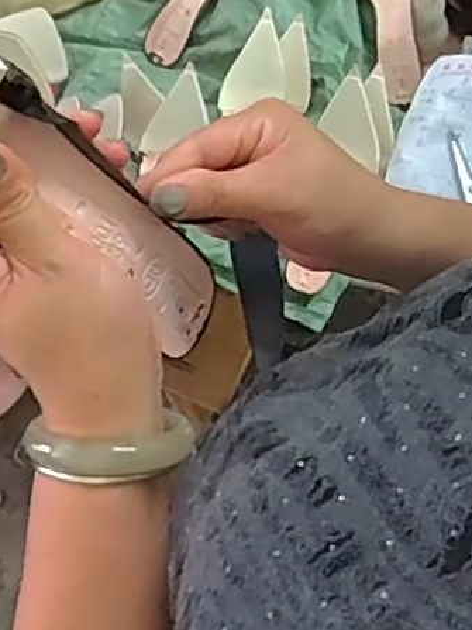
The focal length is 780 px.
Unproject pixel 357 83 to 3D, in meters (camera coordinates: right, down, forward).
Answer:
(0.125, -0.238, 0.785)

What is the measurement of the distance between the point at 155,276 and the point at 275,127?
88 mm

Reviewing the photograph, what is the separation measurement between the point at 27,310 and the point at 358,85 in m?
0.586

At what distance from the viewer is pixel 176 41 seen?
90.3cm

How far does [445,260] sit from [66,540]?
21.8cm

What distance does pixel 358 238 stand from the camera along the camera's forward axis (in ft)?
1.209

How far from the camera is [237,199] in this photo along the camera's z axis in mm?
345

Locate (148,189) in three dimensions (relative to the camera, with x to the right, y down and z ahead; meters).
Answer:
(-0.038, -0.054, 0.336)

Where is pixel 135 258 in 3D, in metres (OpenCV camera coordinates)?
(-0.044, -0.025, 0.346)

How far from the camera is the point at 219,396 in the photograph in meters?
1.117

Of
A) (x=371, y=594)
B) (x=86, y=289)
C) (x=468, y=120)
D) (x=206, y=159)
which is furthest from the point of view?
(x=468, y=120)

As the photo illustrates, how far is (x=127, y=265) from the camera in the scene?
34.4 centimetres

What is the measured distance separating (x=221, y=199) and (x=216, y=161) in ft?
0.069

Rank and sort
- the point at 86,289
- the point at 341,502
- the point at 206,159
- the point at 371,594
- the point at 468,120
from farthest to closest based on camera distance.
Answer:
the point at 468,120 > the point at 206,159 > the point at 86,289 > the point at 341,502 > the point at 371,594

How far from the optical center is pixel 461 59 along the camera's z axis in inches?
32.83

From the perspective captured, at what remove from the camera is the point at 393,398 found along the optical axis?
0.989 feet

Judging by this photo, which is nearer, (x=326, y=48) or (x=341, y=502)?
(x=341, y=502)

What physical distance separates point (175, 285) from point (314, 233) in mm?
72

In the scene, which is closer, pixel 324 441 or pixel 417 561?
pixel 417 561

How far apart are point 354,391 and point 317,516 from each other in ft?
0.233

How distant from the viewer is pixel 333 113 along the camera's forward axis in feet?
2.592

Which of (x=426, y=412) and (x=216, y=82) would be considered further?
(x=216, y=82)

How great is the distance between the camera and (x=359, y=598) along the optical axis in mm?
238
